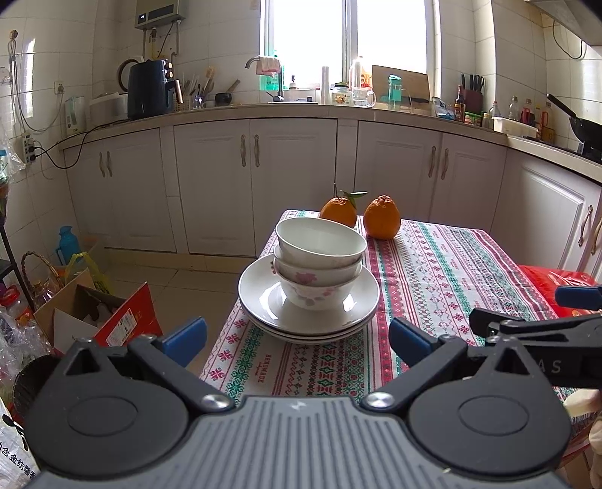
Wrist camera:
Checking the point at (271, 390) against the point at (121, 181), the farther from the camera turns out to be the point at (121, 181).
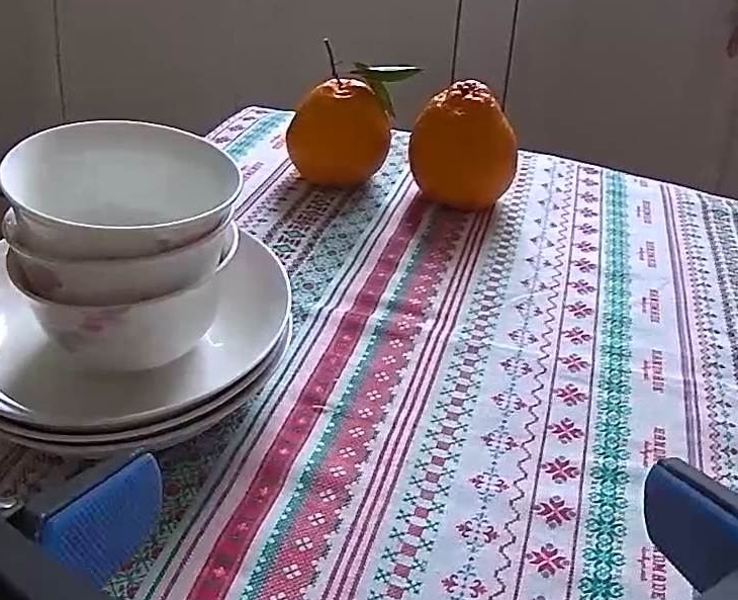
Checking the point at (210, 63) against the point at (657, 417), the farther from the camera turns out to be the point at (210, 63).
